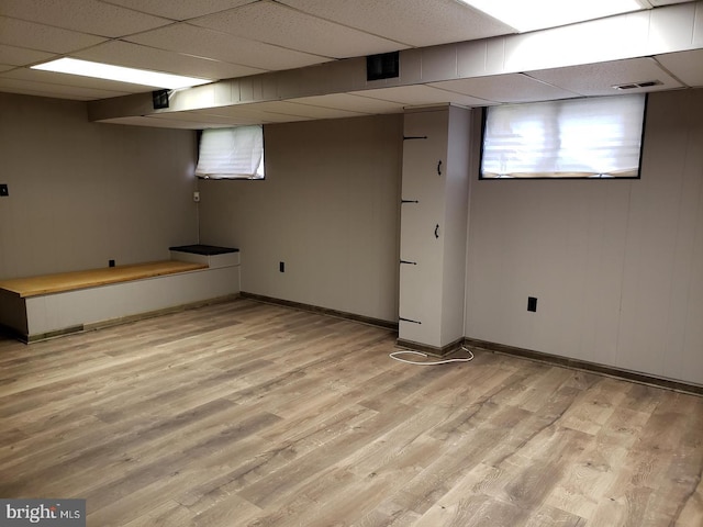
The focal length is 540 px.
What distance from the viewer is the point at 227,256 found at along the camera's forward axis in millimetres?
6328

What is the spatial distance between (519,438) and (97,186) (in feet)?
16.3

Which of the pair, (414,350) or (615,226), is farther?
(414,350)

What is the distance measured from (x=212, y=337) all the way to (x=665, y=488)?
145 inches

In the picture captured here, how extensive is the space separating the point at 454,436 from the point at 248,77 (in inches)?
113

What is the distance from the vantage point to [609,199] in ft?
12.6

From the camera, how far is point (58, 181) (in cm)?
548

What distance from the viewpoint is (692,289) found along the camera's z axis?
360cm

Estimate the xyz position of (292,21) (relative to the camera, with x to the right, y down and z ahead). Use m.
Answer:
(-0.27, -1.11, 2.45)

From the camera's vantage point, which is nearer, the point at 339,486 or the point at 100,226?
the point at 339,486

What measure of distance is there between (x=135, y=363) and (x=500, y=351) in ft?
9.74

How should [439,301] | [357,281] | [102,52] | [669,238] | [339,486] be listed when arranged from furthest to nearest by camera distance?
[357,281] → [439,301] → [669,238] → [102,52] → [339,486]

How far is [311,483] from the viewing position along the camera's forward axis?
2572mm

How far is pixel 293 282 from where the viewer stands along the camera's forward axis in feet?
19.5

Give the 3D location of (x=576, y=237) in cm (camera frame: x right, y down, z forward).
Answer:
(169, -19, 402)

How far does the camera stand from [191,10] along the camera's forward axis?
2.31 m

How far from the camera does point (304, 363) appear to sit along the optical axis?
4238mm

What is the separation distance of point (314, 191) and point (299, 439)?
313 centimetres

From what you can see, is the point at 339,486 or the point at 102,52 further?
the point at 102,52

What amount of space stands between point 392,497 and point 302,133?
4050 millimetres

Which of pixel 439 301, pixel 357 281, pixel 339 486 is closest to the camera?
pixel 339 486

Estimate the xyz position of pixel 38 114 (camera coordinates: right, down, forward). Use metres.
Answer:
(-3.08, -1.46, 5.27)

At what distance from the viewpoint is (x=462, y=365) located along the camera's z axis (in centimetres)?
423
